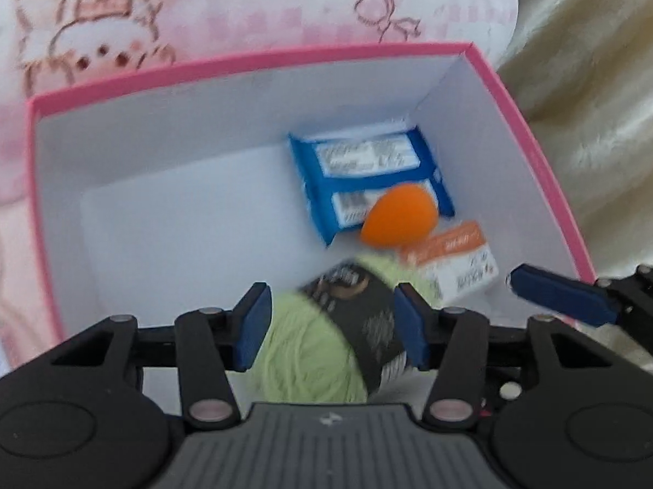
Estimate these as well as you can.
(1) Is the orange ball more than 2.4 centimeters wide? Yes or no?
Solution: yes
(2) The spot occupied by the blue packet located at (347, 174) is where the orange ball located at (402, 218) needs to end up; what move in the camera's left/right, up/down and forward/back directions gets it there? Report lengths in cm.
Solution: left 3.3 centimeters, then up 3.0 centimeters, then forward 3.3 centimeters
